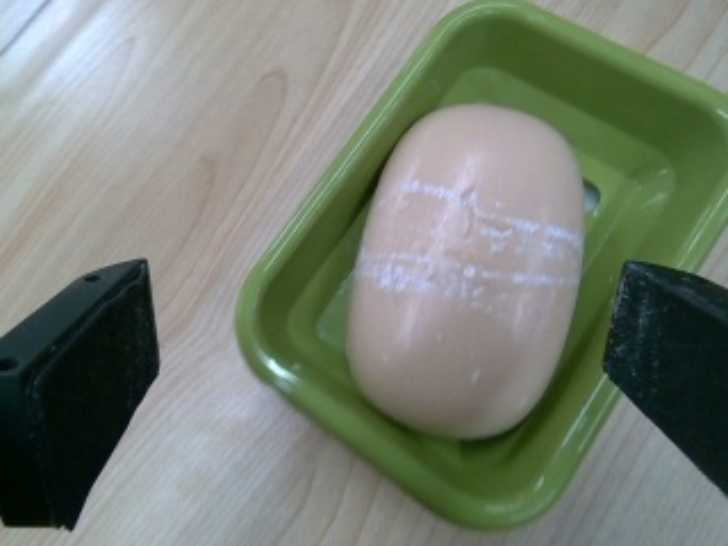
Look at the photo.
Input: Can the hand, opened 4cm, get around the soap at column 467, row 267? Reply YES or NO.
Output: NO.
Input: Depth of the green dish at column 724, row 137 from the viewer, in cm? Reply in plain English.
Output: The distance between the lens and the green dish at column 724, row 137 is 12.3cm.
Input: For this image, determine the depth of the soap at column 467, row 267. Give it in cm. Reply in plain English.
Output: Looking through the camera, the soap at column 467, row 267 is about 12.2cm away.
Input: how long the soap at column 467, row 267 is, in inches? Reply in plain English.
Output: The estimate for the length of the soap at column 467, row 267 is 3.5in.
